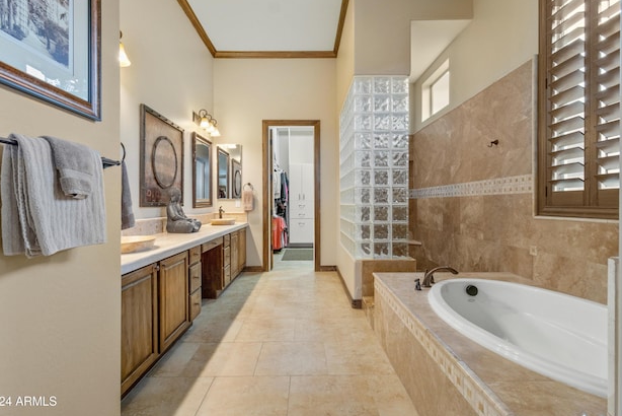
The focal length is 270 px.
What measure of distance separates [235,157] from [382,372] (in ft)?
11.1

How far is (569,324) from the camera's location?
151 centimetres

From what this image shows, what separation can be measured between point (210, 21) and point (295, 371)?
3.89 m

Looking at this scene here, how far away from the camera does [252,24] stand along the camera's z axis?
339cm

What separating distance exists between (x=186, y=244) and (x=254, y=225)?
7.01ft

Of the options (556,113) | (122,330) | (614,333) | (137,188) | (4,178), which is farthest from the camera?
(137,188)

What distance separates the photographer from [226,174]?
399cm

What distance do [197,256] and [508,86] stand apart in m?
2.84

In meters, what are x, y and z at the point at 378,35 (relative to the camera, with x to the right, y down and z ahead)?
(0.64, -1.64, 2.56)

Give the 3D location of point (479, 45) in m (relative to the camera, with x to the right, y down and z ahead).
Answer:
(1.56, -1.51, 2.51)

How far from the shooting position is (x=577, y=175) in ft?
5.48

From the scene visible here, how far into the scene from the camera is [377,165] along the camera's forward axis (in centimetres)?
259

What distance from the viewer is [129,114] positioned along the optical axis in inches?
84.1

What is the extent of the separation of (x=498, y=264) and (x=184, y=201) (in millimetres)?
3150

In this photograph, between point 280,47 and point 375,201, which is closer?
point 375,201

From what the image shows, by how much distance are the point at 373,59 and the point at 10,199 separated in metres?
2.69

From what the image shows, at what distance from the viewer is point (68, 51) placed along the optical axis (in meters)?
0.88

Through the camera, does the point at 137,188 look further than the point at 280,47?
No

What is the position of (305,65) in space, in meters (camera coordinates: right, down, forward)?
(-0.09, -2.14, 4.06)

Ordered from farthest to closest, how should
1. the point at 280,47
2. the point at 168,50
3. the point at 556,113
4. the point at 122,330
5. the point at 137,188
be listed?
1. the point at 280,47
2. the point at 168,50
3. the point at 137,188
4. the point at 556,113
5. the point at 122,330

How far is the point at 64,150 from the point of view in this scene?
818 mm

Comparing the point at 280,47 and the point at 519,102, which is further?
the point at 280,47

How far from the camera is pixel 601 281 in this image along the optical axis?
1.50 meters
